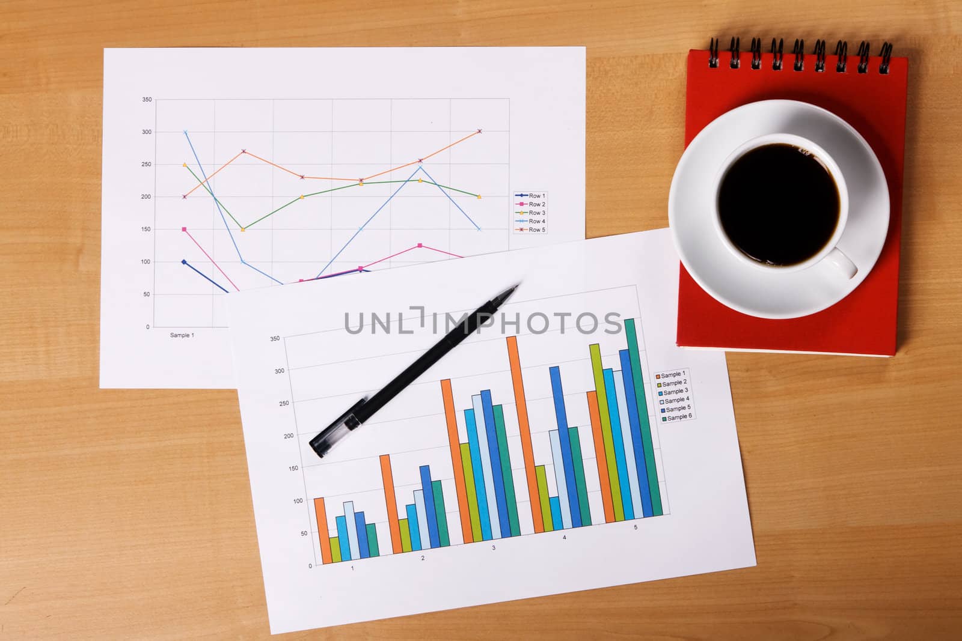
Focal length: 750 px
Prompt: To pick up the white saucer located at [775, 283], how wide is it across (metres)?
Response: 0.126 m.

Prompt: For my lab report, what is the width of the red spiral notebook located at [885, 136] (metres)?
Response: 0.130 m.

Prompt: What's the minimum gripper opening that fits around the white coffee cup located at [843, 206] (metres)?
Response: 0.074 m.

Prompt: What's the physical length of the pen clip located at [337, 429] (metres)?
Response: 0.046 m.

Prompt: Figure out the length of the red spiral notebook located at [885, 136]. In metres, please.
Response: 0.185 m.

